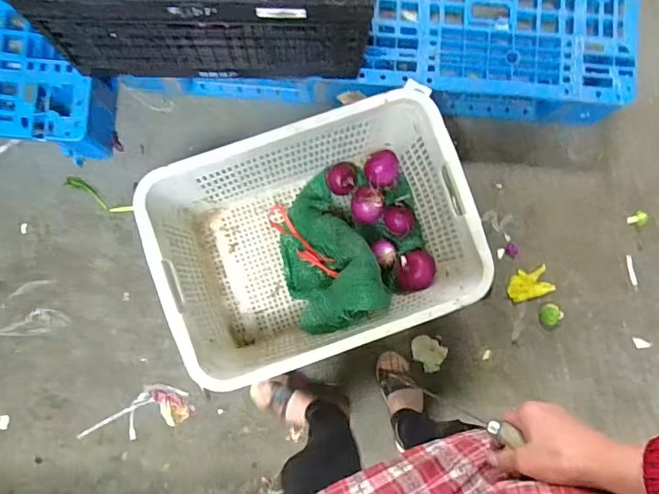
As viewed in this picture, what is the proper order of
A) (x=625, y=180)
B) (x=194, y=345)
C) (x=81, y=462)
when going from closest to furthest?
(x=194, y=345) < (x=81, y=462) < (x=625, y=180)

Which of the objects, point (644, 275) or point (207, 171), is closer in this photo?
point (207, 171)

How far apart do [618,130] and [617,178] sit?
115 millimetres

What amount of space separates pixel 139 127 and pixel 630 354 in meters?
1.29

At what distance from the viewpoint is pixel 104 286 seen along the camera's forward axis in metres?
1.12

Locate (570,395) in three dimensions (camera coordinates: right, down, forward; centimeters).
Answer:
(56.6, 35.0, 113.3)

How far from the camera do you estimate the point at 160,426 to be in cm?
109.2

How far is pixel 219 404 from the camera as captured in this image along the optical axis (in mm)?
1097

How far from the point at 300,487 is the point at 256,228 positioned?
0.61 meters

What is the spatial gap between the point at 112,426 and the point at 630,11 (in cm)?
147.7

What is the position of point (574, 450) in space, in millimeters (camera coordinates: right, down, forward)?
(205, 171, 400)

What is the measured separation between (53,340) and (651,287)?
141.1cm

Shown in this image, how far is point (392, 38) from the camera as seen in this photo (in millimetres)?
1072

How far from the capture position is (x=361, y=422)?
1157 millimetres

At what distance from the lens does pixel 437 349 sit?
1.13m

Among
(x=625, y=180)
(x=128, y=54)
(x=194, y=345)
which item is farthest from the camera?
(x=625, y=180)

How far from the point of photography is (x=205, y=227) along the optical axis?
1139 mm

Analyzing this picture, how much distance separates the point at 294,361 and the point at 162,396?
1.289 ft

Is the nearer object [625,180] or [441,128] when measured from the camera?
[441,128]

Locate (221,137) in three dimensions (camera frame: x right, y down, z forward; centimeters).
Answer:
(-26.6, -26.5, 119.0)

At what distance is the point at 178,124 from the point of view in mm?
1162

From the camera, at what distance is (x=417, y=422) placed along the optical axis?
1004 millimetres

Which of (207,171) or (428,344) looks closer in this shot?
(207,171)
